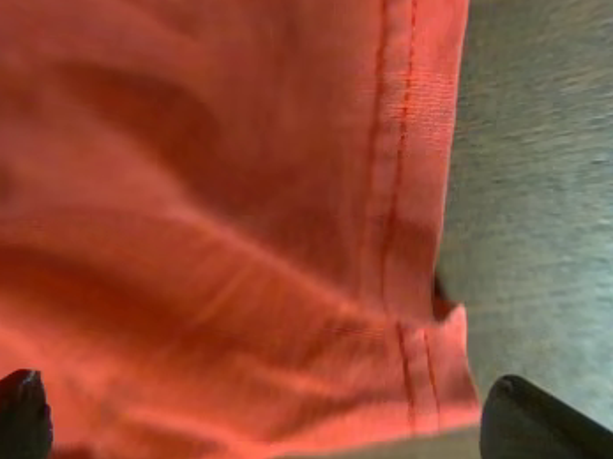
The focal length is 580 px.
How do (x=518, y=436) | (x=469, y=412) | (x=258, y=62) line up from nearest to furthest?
(x=518, y=436) → (x=258, y=62) → (x=469, y=412)

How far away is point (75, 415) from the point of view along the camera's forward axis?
15.5cm

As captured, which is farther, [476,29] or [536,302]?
[536,302]

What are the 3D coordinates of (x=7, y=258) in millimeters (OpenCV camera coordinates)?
(-74, 7, 137)

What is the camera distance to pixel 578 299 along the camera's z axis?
12.6cm

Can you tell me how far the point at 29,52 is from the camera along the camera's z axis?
0.116 meters

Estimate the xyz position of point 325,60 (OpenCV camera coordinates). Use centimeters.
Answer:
(0.4, -3.2, 10.9)

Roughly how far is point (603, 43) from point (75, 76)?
4.07 inches

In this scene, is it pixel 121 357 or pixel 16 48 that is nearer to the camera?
pixel 16 48

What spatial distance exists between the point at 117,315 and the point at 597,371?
11.1 centimetres

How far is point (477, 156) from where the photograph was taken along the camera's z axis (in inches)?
4.59

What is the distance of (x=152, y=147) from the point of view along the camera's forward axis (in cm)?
12.1

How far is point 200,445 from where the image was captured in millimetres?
152

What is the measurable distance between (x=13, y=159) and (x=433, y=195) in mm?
94

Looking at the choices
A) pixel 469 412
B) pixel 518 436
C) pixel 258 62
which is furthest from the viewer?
pixel 469 412

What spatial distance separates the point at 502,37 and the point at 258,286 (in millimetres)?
72

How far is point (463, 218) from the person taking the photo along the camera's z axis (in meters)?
0.122

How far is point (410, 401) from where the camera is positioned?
138 millimetres

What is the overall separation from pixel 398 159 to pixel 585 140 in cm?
3.5

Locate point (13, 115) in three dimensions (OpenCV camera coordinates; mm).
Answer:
(-66, -26, 123)

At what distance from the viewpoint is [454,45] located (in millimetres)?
105

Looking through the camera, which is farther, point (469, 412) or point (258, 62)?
point (469, 412)
